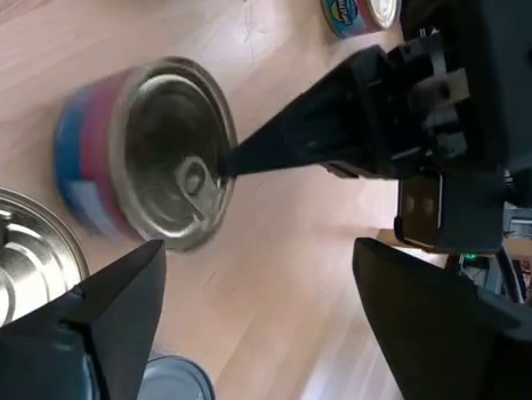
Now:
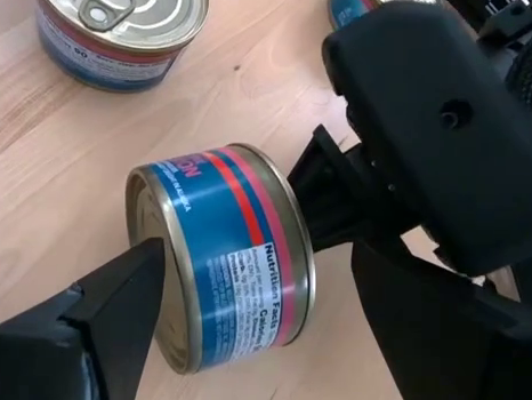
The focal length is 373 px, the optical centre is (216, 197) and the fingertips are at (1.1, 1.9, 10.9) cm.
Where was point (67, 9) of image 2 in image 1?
out of view
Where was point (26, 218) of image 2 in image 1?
[60, 80]
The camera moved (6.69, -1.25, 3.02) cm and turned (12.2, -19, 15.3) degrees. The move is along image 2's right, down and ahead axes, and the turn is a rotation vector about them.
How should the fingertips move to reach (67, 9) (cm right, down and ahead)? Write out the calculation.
Same point in image 1: out of view, so can't triangulate
Depth by eye: about 16.0 cm
Right of the camera = (x - centre x) * depth / focal length = (67 - 216) * 16.0 / 373 = -6.4 cm
Down from the camera = (y - centre y) * depth / focal length = (9 - 197) * 16.0 / 373 = -8.1 cm
Offset = (right, down, depth) - fingertips = (-6.4, -8.1, 16.0) - (1.1, 1.9, 10.9) = (-7.5, -10.0, 5.1) cm
Between the fingers? no
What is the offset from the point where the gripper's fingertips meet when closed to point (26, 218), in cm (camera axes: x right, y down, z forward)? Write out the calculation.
Same point in image 1: (60, 80)
Lens distortion: small
Corrected for the turn = (60, 80) rotated by (-12.2, 19, -15.3) degrees = (182, 193)
Parallax in x = 182 - 26 = 156 px
Pixels from centre = 182 - 216 = -34 px
Depth = (focal length * move right - pixels from centre * move ahead) / parallax = (373 * 6.69 - (-34) * 3.02) / 156 = (2495.37 - (-102.68)) / 156 = 2598.05 / 156 = 16.7 cm
Right of the camera = (x - centre x) * depth / focal length = (26 - 216) * 16.7 / 373 = -8.5 cm
Down from the camera = (y - centre y) * depth / focal length = (218 - 197) * 16.7 / 373 = 0.9 cm
Offset = (right, down, depth) - fingertips = (-8.5, 0.9, 16.7) - (1.1, 1.9, 10.9) = (-9.6, -1.0, 5.8) cm
Between the fingers? no
